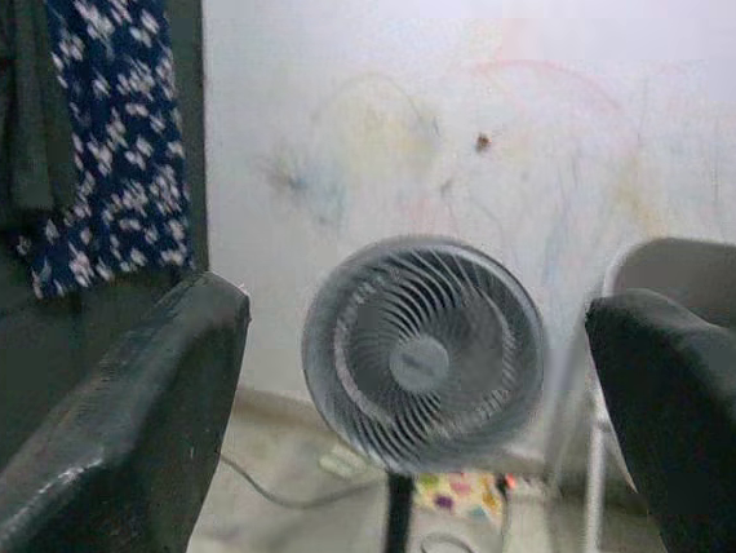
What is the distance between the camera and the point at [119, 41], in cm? 99.1 cm
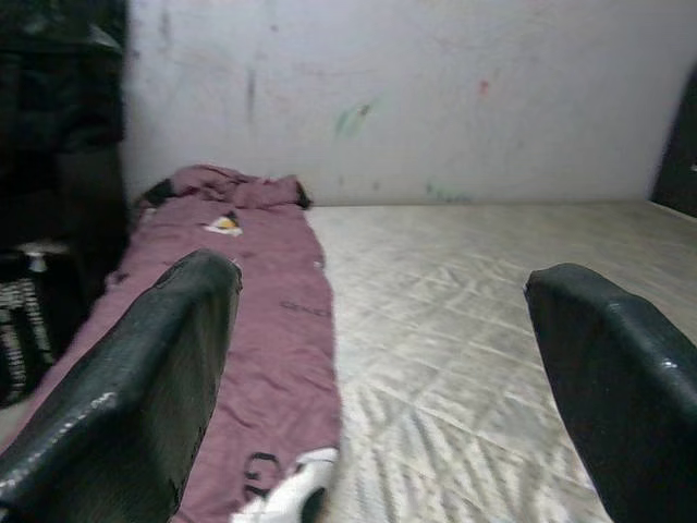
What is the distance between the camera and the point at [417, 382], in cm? 69.2 cm
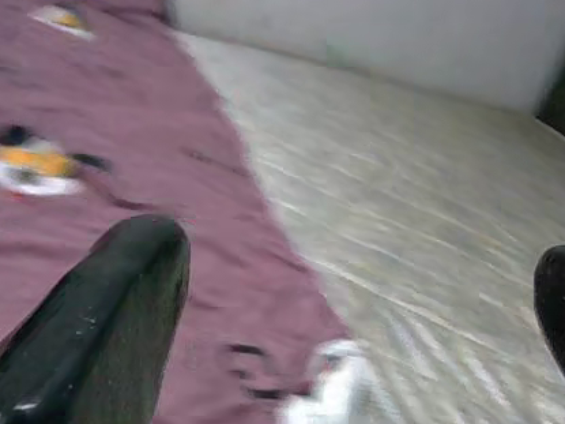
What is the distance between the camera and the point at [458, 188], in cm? 101.6 cm
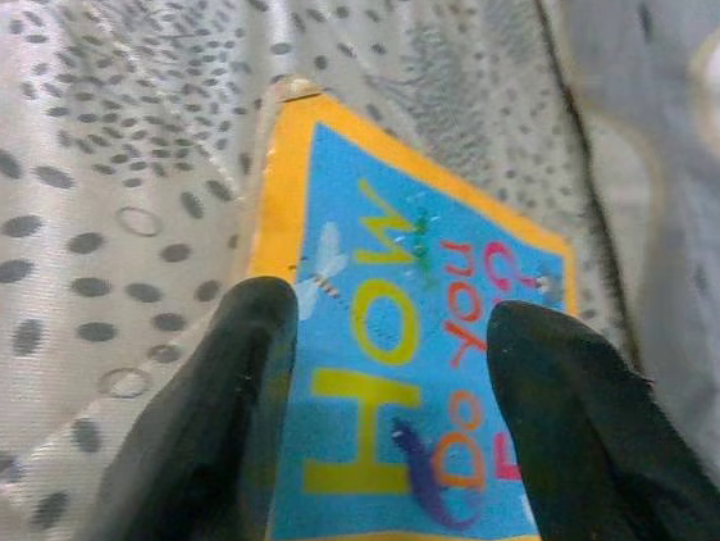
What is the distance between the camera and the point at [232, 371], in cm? 6.9 cm
